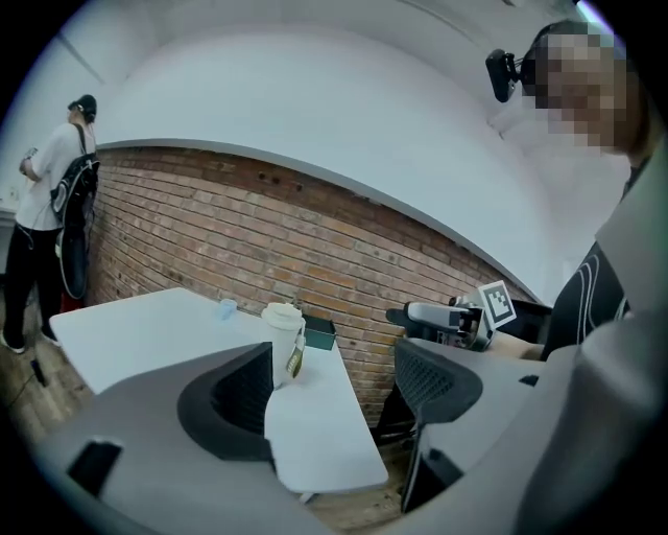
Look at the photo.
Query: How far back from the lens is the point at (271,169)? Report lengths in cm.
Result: Roughly 64.3 cm from the viewpoint.
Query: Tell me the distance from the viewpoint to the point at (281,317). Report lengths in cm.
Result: Roughly 28.8 cm.
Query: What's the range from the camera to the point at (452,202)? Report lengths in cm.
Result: 65.3 cm.
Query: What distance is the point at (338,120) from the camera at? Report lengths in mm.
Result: It's 545 mm away.
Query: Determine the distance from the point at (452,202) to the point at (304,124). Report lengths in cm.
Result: roughly 78.1 cm
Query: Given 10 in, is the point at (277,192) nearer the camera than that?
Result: no
